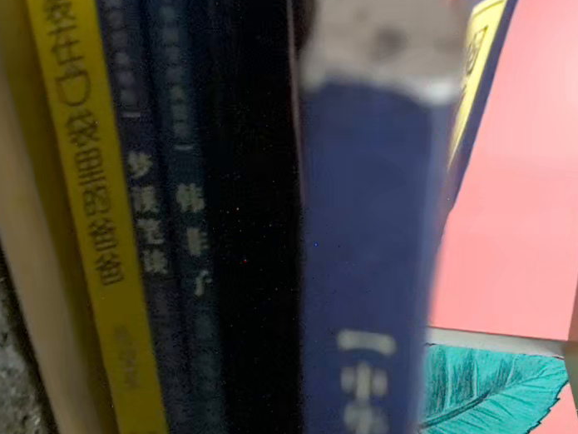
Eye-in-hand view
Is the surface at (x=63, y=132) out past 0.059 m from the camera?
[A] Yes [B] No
[A] Yes
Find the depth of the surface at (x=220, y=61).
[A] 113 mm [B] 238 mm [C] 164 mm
[A] 113 mm
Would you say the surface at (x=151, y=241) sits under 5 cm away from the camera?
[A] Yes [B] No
[B] No
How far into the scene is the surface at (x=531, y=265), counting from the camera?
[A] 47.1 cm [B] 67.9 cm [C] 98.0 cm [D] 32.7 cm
[A] 47.1 cm
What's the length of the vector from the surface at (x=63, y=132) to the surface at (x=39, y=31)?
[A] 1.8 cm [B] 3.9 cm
[A] 1.8 cm
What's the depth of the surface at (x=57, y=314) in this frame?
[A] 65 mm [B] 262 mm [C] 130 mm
[C] 130 mm
